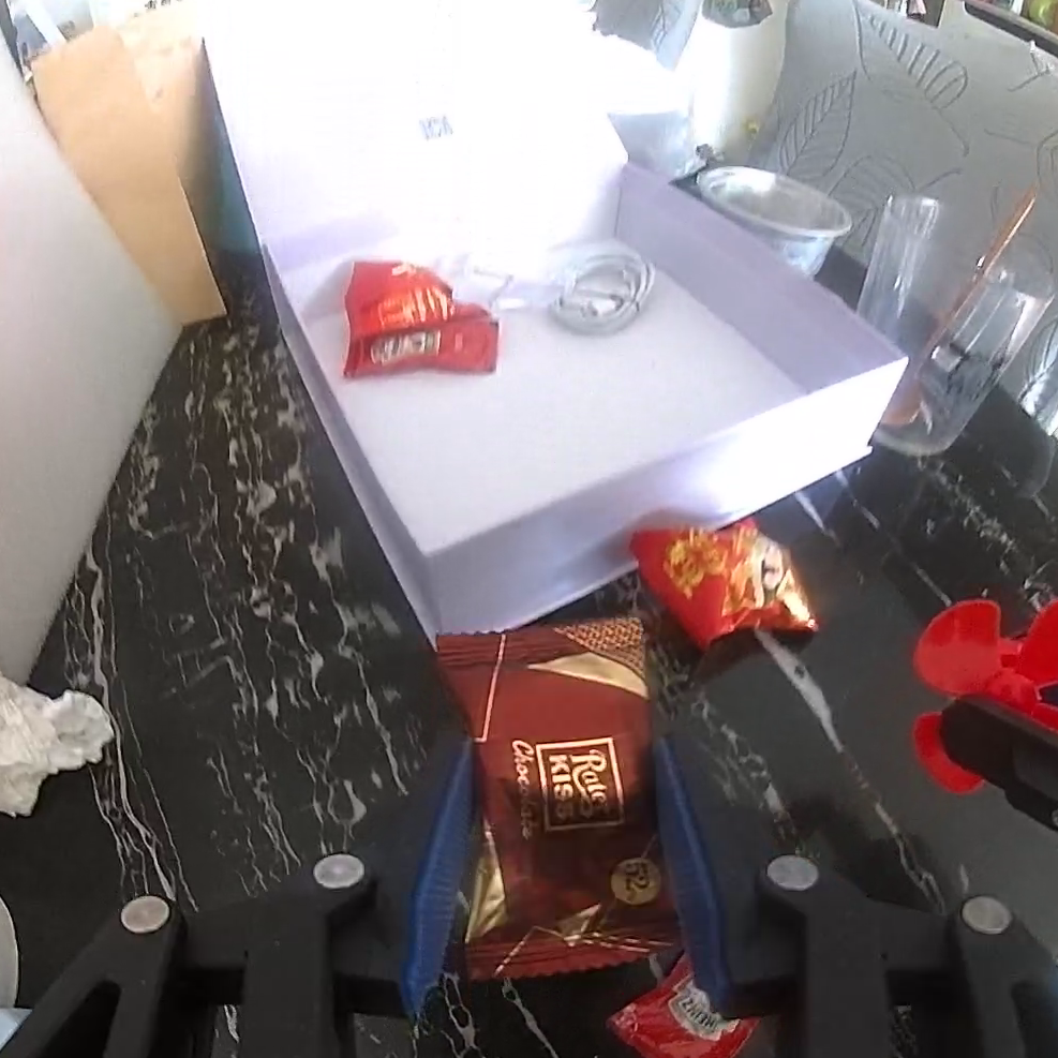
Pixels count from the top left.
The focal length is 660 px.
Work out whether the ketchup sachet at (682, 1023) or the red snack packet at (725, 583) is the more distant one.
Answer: The red snack packet.
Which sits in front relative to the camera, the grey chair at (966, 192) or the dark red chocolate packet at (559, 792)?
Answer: The dark red chocolate packet.
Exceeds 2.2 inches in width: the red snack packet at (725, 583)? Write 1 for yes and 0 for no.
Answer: 0
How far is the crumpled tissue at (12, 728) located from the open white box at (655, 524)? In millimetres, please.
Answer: Roughly 250 millimetres.
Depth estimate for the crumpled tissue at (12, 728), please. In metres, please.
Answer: Roughly 0.167 metres.
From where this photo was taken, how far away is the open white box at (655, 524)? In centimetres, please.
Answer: Roughly 23.6 centimetres.
